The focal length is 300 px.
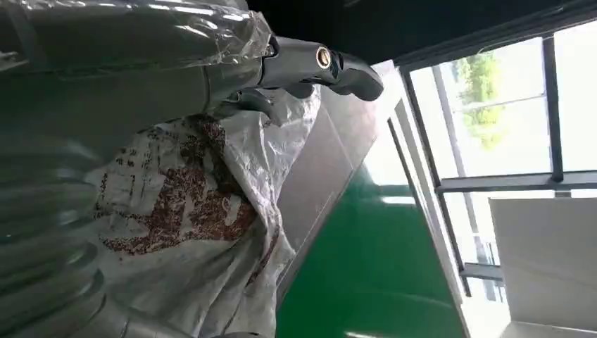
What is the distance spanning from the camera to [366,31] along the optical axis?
0.838ft

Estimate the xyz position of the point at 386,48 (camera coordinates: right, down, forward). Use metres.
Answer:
(0.071, -0.104, 0.256)

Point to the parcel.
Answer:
(191,203)

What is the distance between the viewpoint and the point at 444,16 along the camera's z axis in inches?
8.76

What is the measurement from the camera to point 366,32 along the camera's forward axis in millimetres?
256

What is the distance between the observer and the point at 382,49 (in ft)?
0.85

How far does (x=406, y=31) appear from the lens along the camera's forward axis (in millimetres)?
241

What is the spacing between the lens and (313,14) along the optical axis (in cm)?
26.6

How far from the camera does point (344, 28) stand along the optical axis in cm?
26.2

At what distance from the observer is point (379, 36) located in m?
0.25
